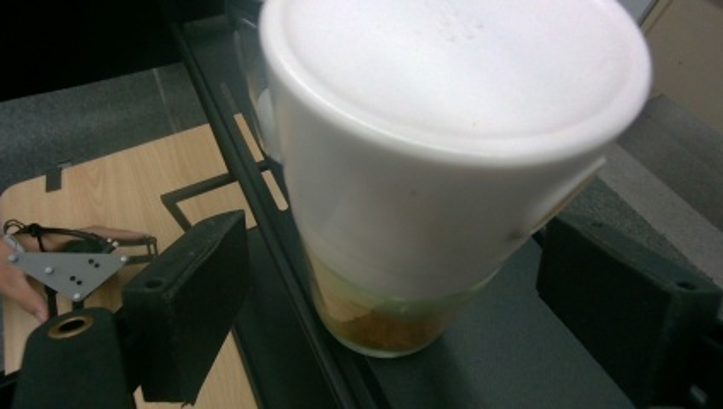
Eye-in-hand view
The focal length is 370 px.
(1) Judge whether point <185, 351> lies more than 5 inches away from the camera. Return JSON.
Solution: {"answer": false}
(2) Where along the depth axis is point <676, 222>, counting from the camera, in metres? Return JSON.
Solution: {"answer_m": 1.37}
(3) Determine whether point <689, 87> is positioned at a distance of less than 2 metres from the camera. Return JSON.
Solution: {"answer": true}
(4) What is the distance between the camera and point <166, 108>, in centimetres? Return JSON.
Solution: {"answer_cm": 155}
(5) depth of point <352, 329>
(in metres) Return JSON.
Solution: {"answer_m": 0.13}
